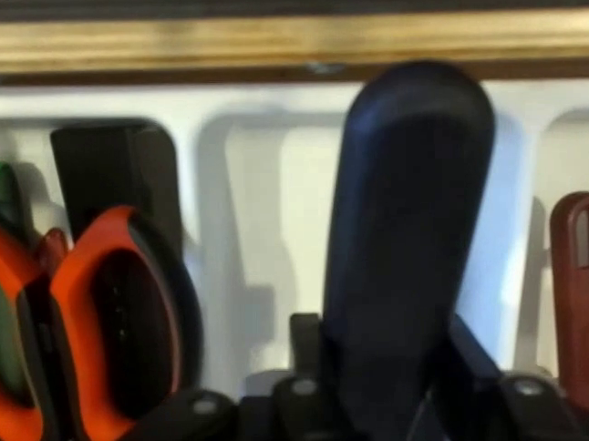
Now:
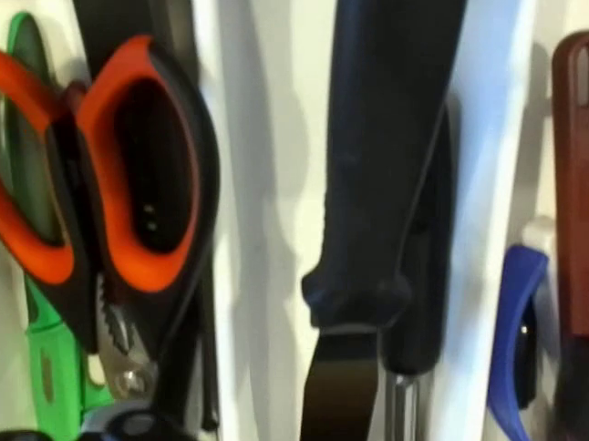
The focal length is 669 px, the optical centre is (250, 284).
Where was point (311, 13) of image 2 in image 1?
[302, 164]
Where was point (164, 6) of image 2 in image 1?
[146, 172]
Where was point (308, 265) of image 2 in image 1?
hidden
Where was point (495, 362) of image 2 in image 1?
out of view
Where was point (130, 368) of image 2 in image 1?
out of view
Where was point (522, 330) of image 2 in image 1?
out of view
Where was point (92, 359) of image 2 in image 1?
out of view
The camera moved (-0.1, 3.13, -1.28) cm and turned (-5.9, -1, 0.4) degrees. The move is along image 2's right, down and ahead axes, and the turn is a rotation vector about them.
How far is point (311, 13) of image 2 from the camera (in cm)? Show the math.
Same point in image 1: (302, 164)
Lens distortion: small
With the camera's turn undone = (302, 164) rotated by (5.9, 1, -0.4) degrees = (314, 91)
Shift in y = 91 − 13 = 78 px
Pixels from centre = 91 − 284 = -193 px
Depth = (focal length × move down − pixels from centre × move ahead) ÷ shift = (669 × 3.13 − (-193) × (-1.28)) ÷ 78 = (2093.97 − 247.04) ÷ 78 = 1846.93 ÷ 78 = 23.7 cm
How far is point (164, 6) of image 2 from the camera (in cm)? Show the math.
Same point in image 1: (146, 172)
Lens distortion: small
With the camera's turn undone = (146, 172) rotated by (5.9, 1, -0.4) degrees = (155, 101)
Shift in y = 101 − 6 = 95 px
Pixels from centre = 101 − 284 = -183 px
Depth = (focal length × move down − pixels from centre × move ahead) ÷ shift = (669 × 3.13 − (-183) × (-1.28)) ÷ 95 = (2093.97 − 234.24) ÷ 95 = 1859.73 ÷ 95 = 19.6 cm
